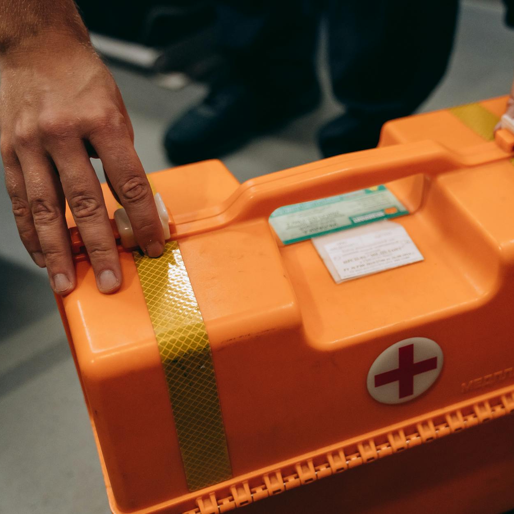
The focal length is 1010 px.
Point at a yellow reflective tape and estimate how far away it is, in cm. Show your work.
Position in the image: (186, 366)
Endpoints: (166, 245), (212, 481)
Size in the image = sqrt((212 - 166)**2 + (481 - 245)**2) = 240 px
Physical size ~ 17.5 cm
Depth = focal length * physical size / size in the image = 1010 * 17.5 / 240 = 73.6 cm
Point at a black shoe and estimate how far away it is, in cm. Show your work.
Position in the image: (233, 119)
Endpoints: (163, 144), (319, 89)
Size in the image = sqrt((319 - 163)**2 + (144 - 89)**2) = 165 px
Physical size ~ 25.5 cm
Depth = focal length * physical size / size in the image = 1010 * 25.5 / 165 = 156.1 cm
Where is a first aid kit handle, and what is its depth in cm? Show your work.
Position in the image: (325, 182)
Endpoints: (177, 224), (449, 149)
Size in the image = sqrt((449 - 177)**2 + (224 - 149)**2) = 282 px
Physical size ~ 22.1 cm
Depth = focal length * physical size / size in the image = 1010 * 22.1 / 282 = 79.2 cm
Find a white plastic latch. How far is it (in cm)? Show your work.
Position in the image: (129, 231)
Endpoints: (118, 232), (167, 213)
Size in the image = sqrt((167 - 118)**2 + (232 - 213)**2) = 53 px
Physical size ~ 4.0 cm
Depth = focal length * physical size / size in the image = 1010 * 4.0 / 53 = 76.2 cm
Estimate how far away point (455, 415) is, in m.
0.824
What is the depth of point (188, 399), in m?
0.729
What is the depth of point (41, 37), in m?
0.767
